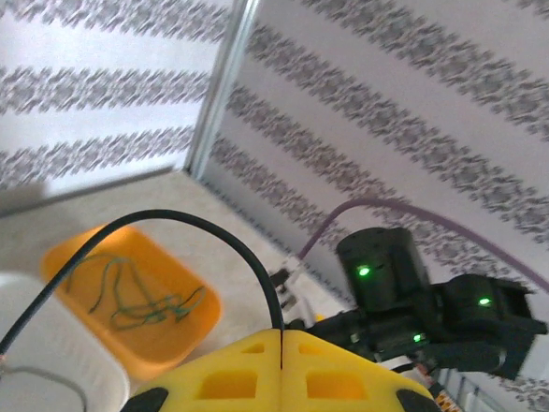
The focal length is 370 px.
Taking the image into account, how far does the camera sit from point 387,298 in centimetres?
31.9

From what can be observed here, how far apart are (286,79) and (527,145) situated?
449mm

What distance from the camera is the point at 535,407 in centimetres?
66.3

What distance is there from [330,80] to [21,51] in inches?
19.56

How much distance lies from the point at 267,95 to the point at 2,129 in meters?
0.48

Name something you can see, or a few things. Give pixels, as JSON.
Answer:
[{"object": "green cable", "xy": [135, 292]}, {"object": "black cable", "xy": [213, 228]}]

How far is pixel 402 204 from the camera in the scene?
0.70m

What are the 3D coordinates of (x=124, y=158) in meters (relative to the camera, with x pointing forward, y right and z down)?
(0.772, -0.312, -0.098)

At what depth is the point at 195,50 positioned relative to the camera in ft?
2.43

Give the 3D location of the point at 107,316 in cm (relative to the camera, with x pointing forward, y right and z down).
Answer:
(52.9, -24.3, 15.9)

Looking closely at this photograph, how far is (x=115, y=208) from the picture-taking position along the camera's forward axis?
71.3cm

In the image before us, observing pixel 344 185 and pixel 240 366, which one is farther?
pixel 344 185

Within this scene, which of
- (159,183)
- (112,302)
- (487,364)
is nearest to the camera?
(487,364)

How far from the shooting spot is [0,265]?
1.741 ft

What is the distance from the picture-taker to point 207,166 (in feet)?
3.13

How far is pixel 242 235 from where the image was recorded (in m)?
0.80

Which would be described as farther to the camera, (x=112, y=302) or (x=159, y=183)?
(x=159, y=183)

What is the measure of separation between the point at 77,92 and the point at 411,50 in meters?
0.56
